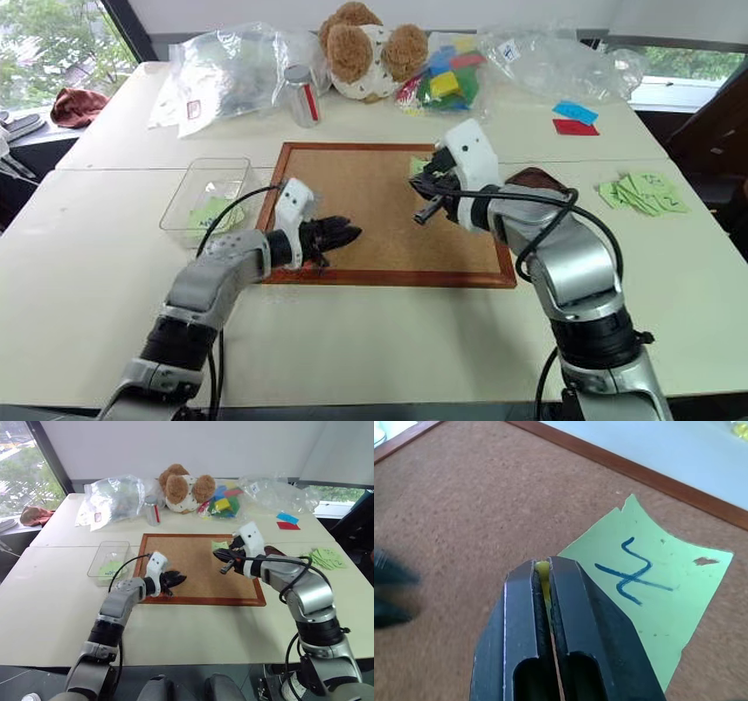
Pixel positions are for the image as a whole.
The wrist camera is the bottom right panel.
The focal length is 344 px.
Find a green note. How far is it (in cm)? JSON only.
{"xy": [644, 587], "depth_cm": 22.1}
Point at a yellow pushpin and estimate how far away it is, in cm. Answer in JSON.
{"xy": [541, 571], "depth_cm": 9.0}
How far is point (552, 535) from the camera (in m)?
0.249
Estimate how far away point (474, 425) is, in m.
0.337
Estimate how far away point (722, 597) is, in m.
0.215
